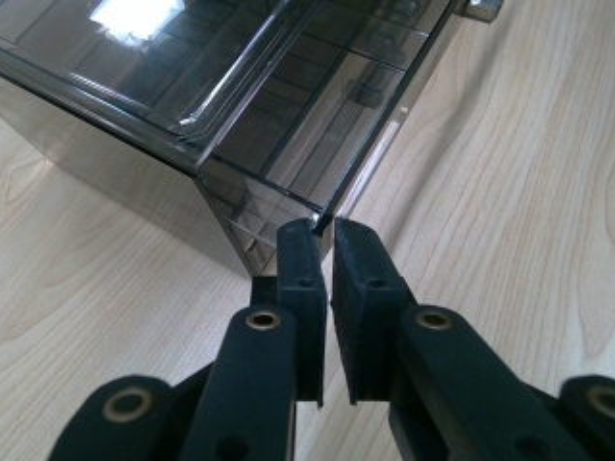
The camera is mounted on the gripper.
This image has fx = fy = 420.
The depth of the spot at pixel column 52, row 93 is 107 millimeters.
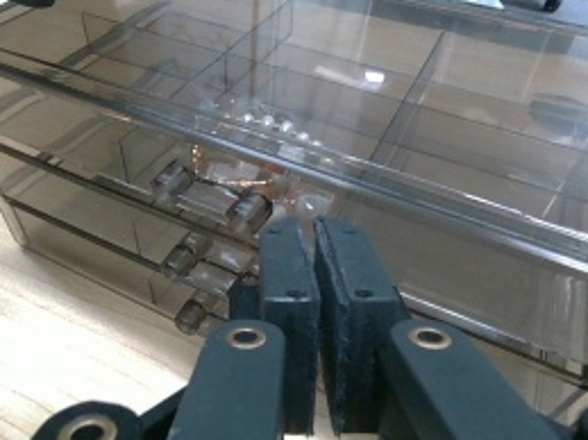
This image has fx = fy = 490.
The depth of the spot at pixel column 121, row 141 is 149 millimeters.
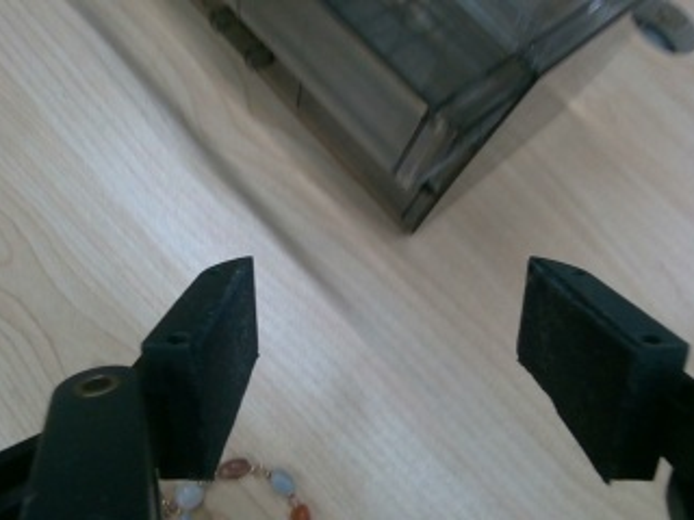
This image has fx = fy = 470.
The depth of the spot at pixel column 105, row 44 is 218 millimeters.
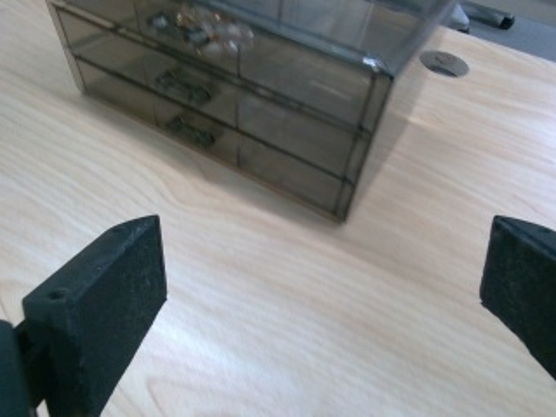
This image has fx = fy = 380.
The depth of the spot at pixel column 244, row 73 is 201 millimeters.
